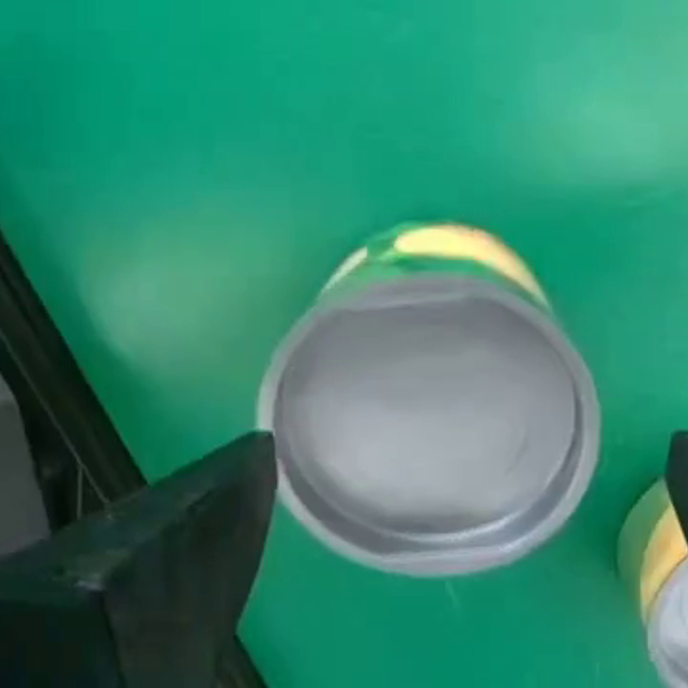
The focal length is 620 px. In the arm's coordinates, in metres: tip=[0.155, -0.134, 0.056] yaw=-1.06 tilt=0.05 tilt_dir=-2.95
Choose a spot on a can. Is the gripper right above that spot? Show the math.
Can: pixel (432, 425)
Where the gripper would land: (470, 416)
Offset right in the picture ≈ -0.007 m
Offset up in the picture ≈ -0.002 m
Picture right, in the arm's axes = (cos(yaw), sin(yaw)) = (cos(-1.06), sin(-1.06)) = (0.489, -0.872)
Picture up, in the arm's axes = (-sin(yaw), cos(yaw)) = (0.872, 0.489)
Move = offset right · picture right + offset up · picture up = -0.007 · (0.489, -0.872) + (-0.002) · (0.872, 0.489) = (-0.005, 0.005) m
New position = tip + move = (0.155, -0.134) + (-0.005, 0.005) = (0.150, -0.129) m
Distance to move = √((-0.005)² + 0.005²) = 0.007 m
Lined up (within 0.02 m)? 0.007 < 0.02, so yes
